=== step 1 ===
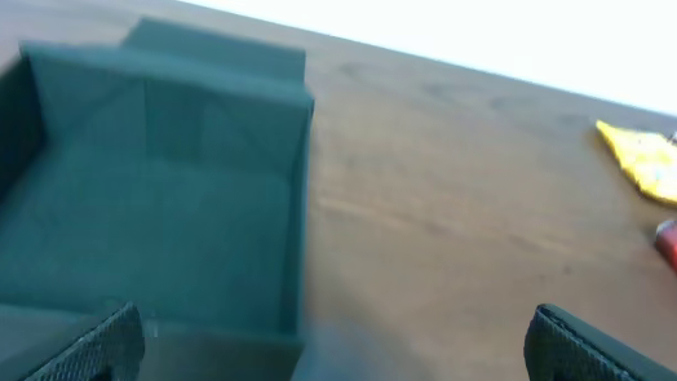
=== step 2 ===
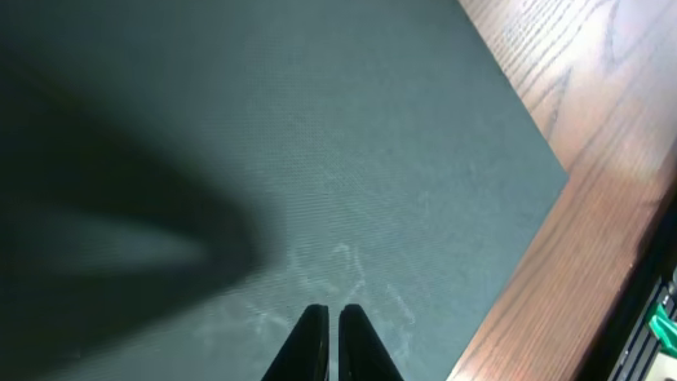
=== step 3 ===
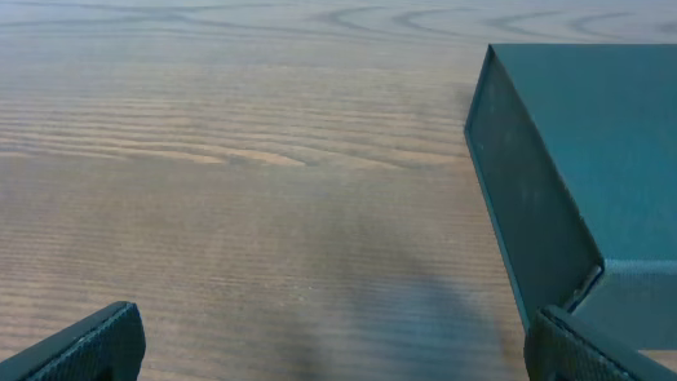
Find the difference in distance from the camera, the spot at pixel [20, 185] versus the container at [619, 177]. ~104 mm.
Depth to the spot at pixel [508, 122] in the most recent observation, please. ~261 mm.
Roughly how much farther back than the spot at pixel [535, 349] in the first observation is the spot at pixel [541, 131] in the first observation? ~441 mm.
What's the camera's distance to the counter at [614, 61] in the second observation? ~333 mm.
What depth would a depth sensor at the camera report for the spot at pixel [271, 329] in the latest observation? ~234 mm.
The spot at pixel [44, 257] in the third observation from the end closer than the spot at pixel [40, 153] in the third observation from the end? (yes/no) Yes.
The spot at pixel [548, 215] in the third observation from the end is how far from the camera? ~414 mm.
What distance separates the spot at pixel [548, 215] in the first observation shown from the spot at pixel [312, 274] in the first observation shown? ~255 mm.
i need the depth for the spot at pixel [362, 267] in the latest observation ~262 mm.
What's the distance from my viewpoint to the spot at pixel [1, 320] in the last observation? ~234 mm.
